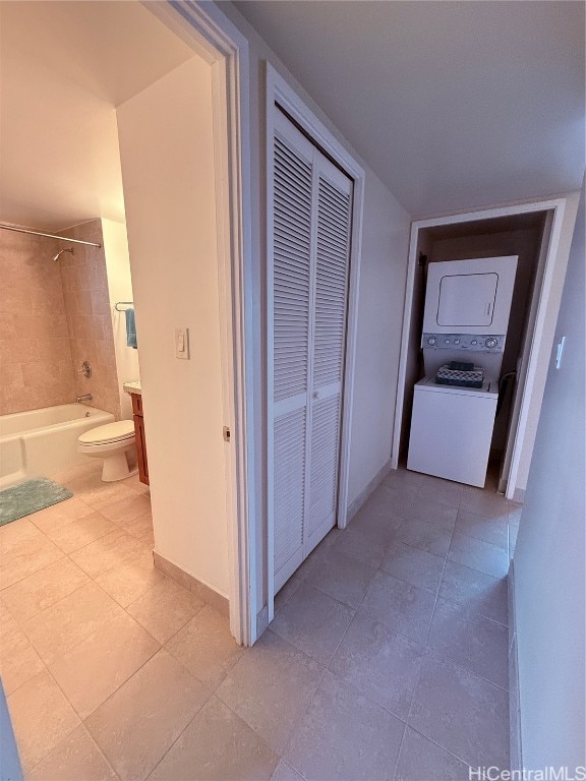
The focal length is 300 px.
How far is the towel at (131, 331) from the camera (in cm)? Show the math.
Endpoints: (129, 308), (133, 349)
Real size ≈ 33.5 cm
Size in the image = √((133 − 129)² + (349 − 308)²) = 41 px
Distance = focal length × real size ÷ size in the image = 300 × 33.5 ÷ 41 = 245.1 cm
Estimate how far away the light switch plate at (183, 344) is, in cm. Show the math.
Endpoints: (181, 328), (182, 359)
Real size ≈ 12.6 cm
Size in the image = √((182 − 181)² + (359 − 328)²) = 31 px
Distance = focal length × real size ÷ size in the image = 300 × 12.6 ÷ 31 = 121.9 cm
